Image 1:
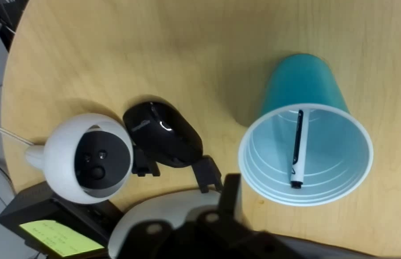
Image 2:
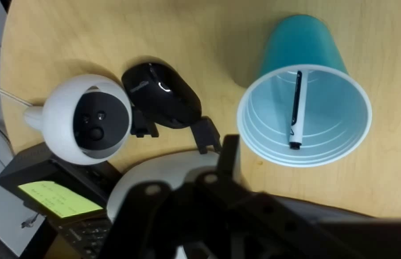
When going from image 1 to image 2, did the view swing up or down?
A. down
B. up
A. down
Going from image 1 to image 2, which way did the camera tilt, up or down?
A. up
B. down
B. down
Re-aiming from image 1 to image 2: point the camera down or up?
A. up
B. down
B. down
